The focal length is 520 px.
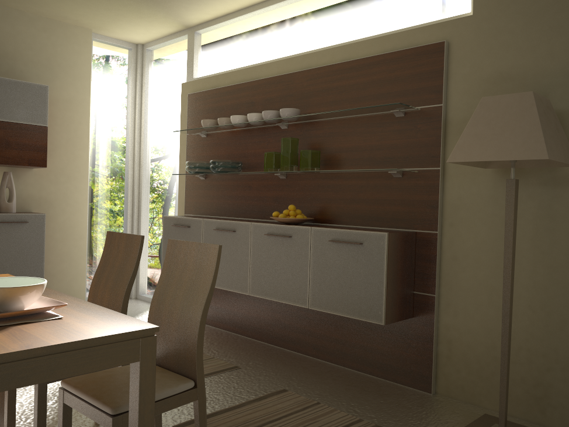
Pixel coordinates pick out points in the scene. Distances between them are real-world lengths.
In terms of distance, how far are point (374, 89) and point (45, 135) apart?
125 inches

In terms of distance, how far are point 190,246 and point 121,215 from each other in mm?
4027

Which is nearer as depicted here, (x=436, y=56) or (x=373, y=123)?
(x=436, y=56)

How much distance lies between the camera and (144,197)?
19.9 feet

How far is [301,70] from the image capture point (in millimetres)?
4128

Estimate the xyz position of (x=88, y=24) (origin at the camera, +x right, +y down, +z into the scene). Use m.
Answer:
(-2.05, -1.98, 5.39)

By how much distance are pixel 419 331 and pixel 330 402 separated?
75cm

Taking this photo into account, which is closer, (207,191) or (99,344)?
(99,344)

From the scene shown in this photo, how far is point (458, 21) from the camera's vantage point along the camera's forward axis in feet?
10.7

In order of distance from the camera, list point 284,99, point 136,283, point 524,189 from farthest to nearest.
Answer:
point 136,283
point 284,99
point 524,189

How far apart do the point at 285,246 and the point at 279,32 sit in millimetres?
1976

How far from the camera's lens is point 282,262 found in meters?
3.78

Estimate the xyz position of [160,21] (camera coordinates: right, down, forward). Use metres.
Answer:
(-1.26, -1.95, 5.24)

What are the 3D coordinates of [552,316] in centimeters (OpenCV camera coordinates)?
(148, 57, 288)

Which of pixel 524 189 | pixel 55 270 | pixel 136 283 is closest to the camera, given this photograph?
pixel 524 189

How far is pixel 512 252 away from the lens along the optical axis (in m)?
2.71

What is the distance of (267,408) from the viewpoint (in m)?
3.02

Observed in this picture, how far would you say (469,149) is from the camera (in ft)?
8.69

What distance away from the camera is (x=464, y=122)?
323cm

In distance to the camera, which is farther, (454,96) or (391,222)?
(391,222)

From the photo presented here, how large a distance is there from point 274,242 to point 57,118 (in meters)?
2.97

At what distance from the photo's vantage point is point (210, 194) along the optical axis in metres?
4.93

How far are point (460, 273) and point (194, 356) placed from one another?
1.87 metres
